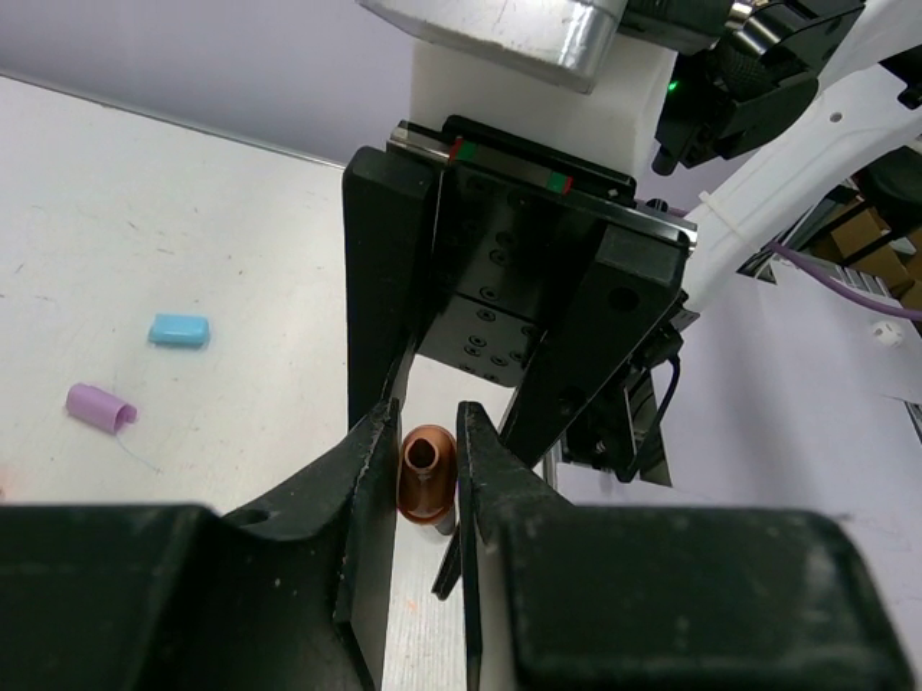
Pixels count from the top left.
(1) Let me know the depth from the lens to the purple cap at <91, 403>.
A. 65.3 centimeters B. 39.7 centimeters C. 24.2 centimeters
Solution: B
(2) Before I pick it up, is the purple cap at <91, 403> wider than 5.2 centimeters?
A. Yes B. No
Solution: B
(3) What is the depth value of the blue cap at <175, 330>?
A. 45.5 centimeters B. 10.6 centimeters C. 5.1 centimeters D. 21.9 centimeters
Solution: A
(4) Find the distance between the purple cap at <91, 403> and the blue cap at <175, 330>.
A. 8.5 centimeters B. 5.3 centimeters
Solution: A
